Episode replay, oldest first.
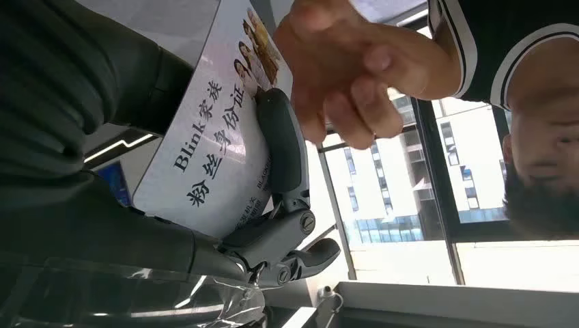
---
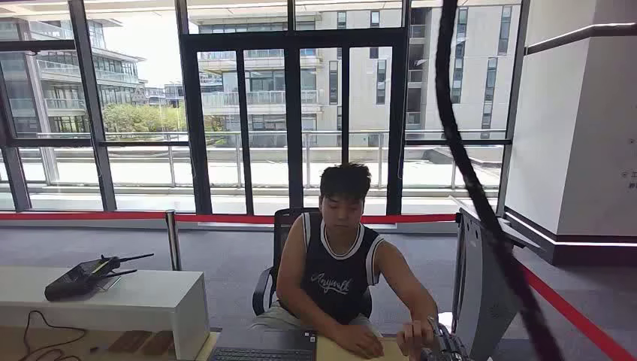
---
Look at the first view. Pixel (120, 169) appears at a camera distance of 4.7 m.
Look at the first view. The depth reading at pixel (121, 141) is 4.6 m.
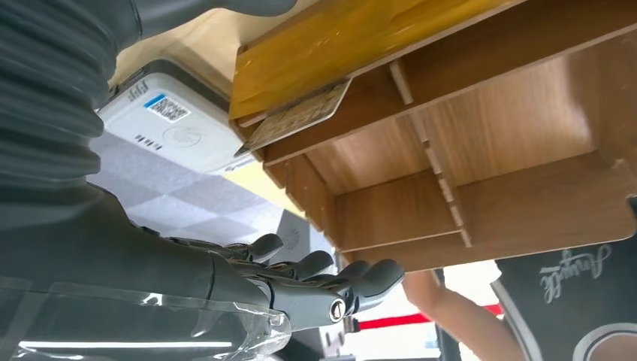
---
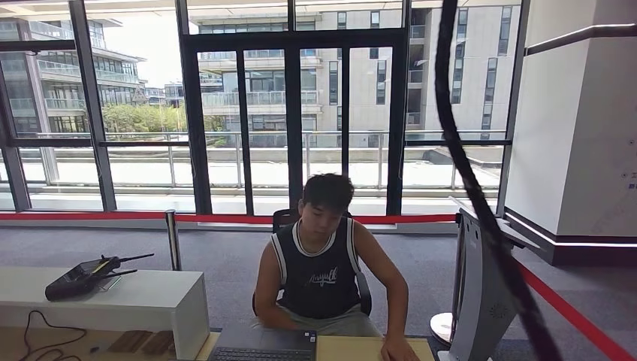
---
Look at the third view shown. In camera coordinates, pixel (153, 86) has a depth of 0.2 m.
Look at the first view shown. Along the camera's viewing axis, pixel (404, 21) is 3.0 m out.
